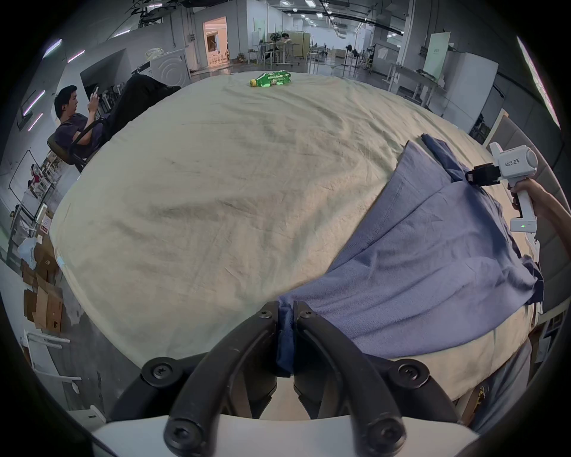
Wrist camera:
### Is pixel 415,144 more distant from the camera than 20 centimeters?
Yes

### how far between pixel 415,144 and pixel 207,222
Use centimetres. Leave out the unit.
41.8

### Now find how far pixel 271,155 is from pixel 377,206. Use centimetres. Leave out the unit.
15.8

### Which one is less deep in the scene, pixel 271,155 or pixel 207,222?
pixel 207,222

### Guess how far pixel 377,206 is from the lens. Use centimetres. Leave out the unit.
18.2

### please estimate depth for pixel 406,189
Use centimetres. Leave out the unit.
19.6

